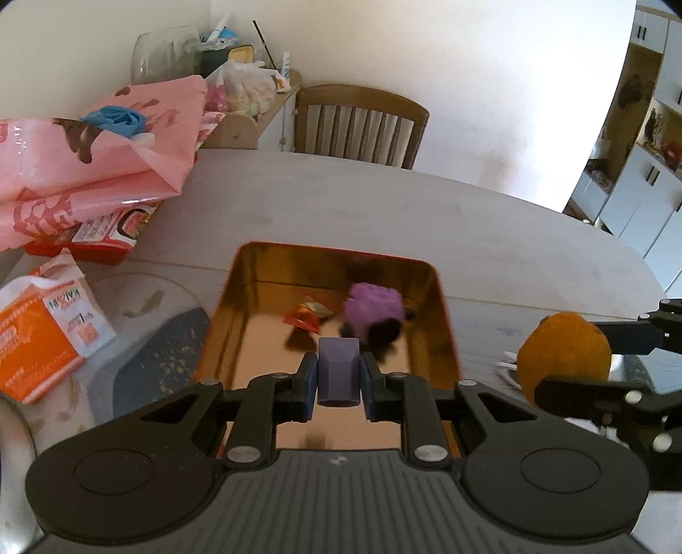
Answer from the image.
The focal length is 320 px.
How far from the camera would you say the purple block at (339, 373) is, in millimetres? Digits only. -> 144
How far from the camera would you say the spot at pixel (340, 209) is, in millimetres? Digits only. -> 441
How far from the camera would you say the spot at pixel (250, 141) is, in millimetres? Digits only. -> 545
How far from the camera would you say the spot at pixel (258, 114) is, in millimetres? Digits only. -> 616
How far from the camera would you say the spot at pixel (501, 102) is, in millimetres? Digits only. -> 956
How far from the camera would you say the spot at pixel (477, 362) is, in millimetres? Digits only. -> 294
